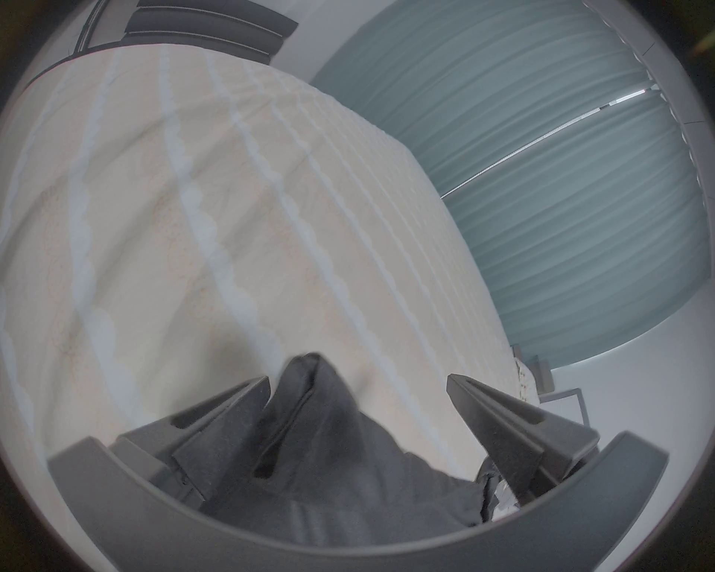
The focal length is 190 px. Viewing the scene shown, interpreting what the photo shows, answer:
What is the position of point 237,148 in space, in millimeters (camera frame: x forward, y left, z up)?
(133, 106, 123)

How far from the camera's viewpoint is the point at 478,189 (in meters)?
1.05

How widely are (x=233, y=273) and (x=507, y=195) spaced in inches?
57.41

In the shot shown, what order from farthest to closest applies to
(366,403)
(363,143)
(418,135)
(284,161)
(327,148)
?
1. (418,135)
2. (363,143)
3. (327,148)
4. (284,161)
5. (366,403)

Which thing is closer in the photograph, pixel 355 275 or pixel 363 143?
pixel 355 275

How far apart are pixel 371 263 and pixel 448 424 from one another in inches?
9.22

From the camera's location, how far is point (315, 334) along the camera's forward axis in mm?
131

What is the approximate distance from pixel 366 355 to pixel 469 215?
1352 mm

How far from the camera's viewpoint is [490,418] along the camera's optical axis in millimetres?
52

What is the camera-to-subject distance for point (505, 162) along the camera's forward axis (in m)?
0.88

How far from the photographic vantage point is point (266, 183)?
0.14 metres

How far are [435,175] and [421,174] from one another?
48.1 cm

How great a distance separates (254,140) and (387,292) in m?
0.21

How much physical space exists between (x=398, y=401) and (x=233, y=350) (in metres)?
0.15

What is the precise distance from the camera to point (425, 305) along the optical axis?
268mm

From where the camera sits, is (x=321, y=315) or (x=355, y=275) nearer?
(x=321, y=315)

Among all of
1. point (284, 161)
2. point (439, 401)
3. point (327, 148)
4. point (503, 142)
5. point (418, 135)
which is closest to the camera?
point (284, 161)

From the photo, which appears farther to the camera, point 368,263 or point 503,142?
point 503,142

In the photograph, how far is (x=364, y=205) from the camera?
0.25 m

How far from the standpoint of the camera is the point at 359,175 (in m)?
0.28

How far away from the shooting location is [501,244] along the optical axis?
43.21 inches

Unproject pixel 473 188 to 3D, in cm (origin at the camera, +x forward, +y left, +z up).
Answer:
(106.1, -76.6, 63.4)

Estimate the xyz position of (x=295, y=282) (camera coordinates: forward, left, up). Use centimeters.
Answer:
(13.4, 4.4, 0.2)
